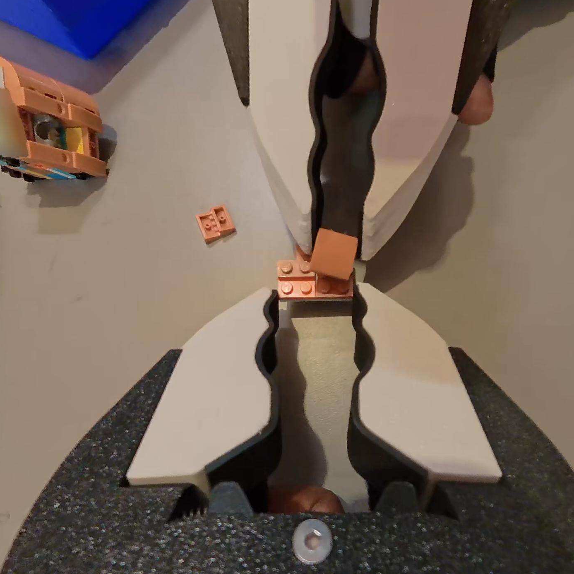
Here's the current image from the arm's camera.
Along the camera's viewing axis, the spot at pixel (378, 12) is 10 centimeters out.
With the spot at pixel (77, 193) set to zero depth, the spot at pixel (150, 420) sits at -14 centimeters.
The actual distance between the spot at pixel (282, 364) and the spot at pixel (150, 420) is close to 8 centimeters.
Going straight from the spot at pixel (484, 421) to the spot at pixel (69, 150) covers 24 centimeters.
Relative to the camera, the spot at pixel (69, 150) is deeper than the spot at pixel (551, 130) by 3 centimeters.
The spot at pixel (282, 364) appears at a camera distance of 15 centimeters.
